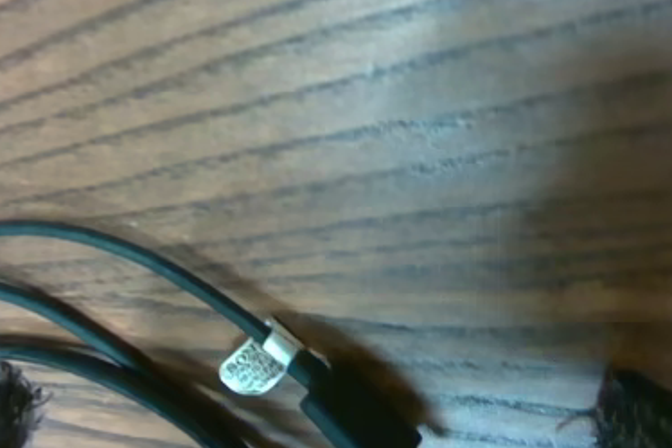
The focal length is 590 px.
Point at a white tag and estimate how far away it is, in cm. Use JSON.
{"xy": [257, 362], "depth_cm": 11.9}
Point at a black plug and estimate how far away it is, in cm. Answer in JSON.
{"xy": [362, 423], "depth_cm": 10.6}
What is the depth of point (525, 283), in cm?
10.0
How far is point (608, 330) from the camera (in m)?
0.097
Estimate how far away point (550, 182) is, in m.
0.095
